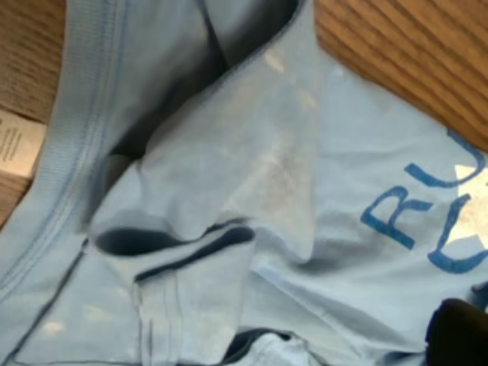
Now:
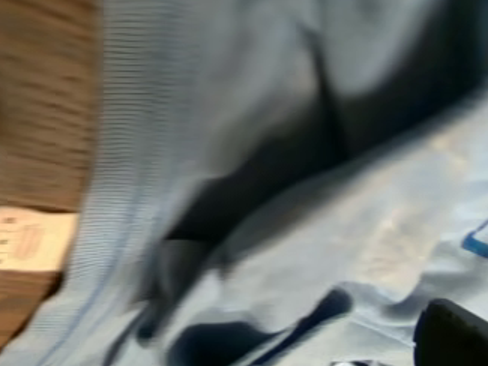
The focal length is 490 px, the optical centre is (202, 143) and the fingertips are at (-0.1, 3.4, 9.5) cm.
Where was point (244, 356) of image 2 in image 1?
[160, 251]
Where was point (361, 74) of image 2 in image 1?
[227, 20]
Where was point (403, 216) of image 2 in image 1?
[281, 151]
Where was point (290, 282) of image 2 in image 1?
[192, 182]
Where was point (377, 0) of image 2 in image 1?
out of view
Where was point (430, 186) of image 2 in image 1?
[292, 119]
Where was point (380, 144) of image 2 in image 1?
[239, 63]
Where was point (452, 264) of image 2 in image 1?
[352, 235]
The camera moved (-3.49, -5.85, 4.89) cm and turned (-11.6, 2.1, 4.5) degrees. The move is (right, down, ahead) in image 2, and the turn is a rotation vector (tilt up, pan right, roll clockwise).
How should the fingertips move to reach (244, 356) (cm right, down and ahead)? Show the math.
Match in image 1: (160, 251)
Lens distortion: small
Without the rotation = (160, 251) rotated by (11.6, -2.1, -4.5) degrees = (148, 154)
Disparity in y = 154 - 356 = -202 px
Pixels from centre = 154 - 143 = 11 px
Depth = (focal length * move down - pixels from centre * move ahead) / disparity = (490 * (-5.85) - 11 * 4.89) / (-202) = (-2866.5 - 53.79) / (-202) = -2920.29 / (-202) = 14.5 cm
Right of the camera = (x - centre x) * depth / focal length = (244 - 202) * 14.5 / 490 = 1.2 cm
Down from the camera = (y - centre y) * depth / focal length = (356 - 143) * 14.5 / 490 = 6.3 cm
From the fingertips = (right, down, depth) - fingertips = (1.2, 6.3, 14.5) - (-0.1, 3.4, 9.5) = (1.3, 2.9, 5.0) cm
Would the fingertips close on that exact spot? no
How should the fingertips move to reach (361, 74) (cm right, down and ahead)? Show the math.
Match in image 1: (227, 20)
Lens distortion: small
Without the rotation = (227, 20) rotated by (11.6, -2.1, -4.5) degrees = (196, -94)
Disparity in y = -94 - 74 = -168 px
Pixels from centre = -94 - 143 = -237 px
Depth = (focal length * move down - pixels from centre * move ahead) / disparity = (490 * (-5.85) - (-237) * 4.89) / (-168) = (-2866.5 - (-1158.93)) / (-168) = -1707.57 / (-168) = 10.2 cm
Right of the camera = (x - centre x) * depth / focal length = (361 - 202) * 10.2 / 490 = 3.3 cm
Down from the camera = (y - centre y) * depth / focal length = (74 - 143) * 10.2 / 490 = -1.4 cm
From the fingertips = (right, down, depth) - fingertips = (3.3, -1.4, 10.2) - (-0.1, 3.4, 9.5) = (3.4, -4.8, 0.7) cm
Would the fingertips close on that exact spot? no
